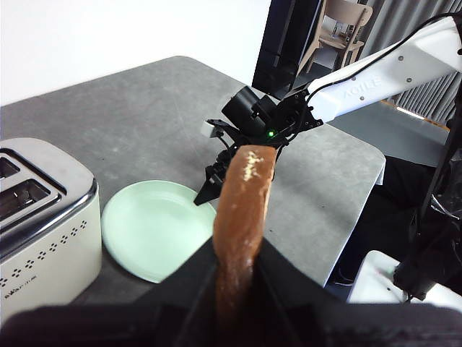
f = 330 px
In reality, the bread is 0.6 in wide.
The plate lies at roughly 22.3 in from the camera.
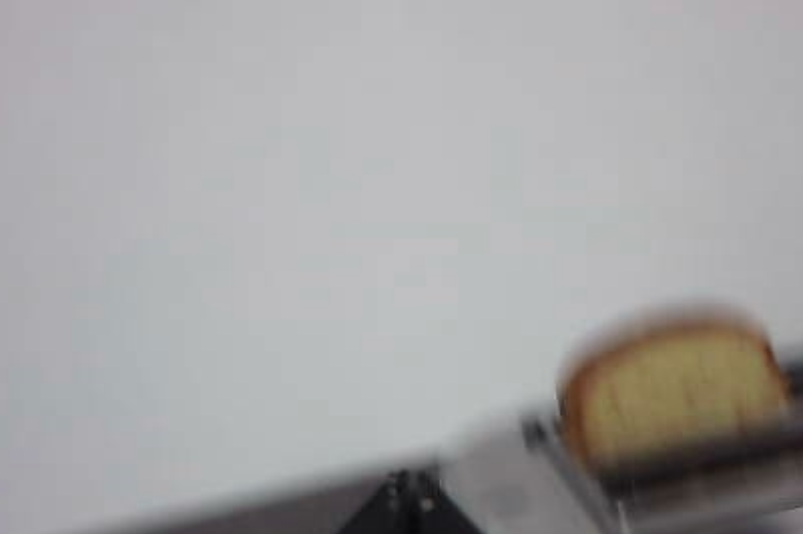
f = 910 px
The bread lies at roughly 16.3 in from the camera.
